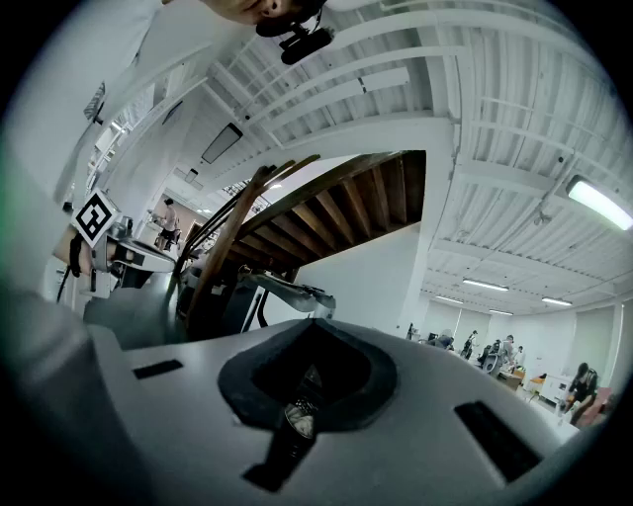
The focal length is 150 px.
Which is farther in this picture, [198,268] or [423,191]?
[198,268]

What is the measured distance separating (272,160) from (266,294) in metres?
1.54

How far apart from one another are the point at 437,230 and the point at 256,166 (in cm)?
266.4

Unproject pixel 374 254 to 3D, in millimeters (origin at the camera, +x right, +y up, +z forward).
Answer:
(818, -97, 2018)

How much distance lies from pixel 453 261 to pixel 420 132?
114.18 inches

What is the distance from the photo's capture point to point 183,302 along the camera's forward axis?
1.51 metres

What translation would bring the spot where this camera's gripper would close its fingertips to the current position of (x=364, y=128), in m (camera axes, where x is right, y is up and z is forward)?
(0.365, 0.946, 0.799)

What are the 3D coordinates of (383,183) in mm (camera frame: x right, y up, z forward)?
(676, 656, 1361)

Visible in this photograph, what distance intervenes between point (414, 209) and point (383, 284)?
1.07 metres

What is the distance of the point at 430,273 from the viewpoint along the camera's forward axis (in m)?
3.35

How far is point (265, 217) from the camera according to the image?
4.856 feet

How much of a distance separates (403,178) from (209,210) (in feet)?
21.16

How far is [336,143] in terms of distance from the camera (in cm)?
112.9

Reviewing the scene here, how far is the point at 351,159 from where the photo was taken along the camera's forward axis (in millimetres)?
1167

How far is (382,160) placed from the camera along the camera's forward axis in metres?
1.02

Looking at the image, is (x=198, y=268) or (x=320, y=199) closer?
(x=320, y=199)

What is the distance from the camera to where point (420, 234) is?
71.88 inches

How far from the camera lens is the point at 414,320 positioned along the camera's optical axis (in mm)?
4379

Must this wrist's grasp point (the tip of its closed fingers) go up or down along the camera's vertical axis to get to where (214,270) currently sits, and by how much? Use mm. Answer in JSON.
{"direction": "down", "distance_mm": 214}

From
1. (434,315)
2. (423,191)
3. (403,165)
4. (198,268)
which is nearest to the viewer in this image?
(403,165)

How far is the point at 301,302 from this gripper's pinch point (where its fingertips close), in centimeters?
104.7

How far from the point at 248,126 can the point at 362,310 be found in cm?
275.1

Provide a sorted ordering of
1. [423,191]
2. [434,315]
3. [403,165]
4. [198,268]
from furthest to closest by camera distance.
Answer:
[434,315], [198,268], [423,191], [403,165]

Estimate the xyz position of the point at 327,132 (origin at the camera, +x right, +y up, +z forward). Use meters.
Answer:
(0.095, 0.979, 1.072)

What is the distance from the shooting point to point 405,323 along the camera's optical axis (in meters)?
1.84

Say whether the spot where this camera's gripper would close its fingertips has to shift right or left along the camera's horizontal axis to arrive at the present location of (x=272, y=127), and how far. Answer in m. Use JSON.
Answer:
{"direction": "left", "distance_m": 0.400}

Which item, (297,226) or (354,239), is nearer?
(297,226)
